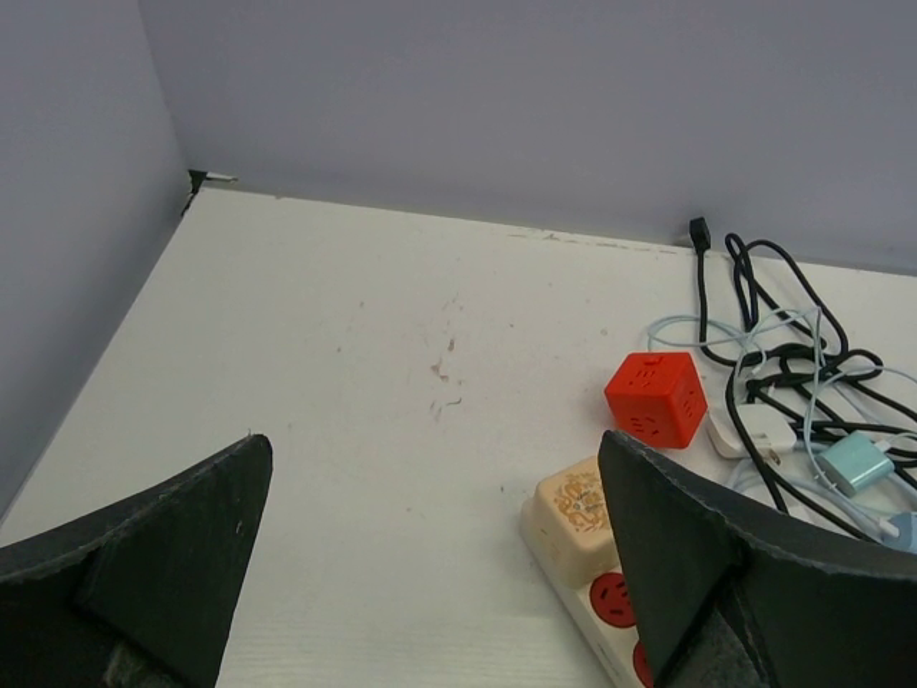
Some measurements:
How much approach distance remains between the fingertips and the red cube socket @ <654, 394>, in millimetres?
183 millimetres
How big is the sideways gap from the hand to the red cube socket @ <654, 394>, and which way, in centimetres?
right by 15.6 centimetres
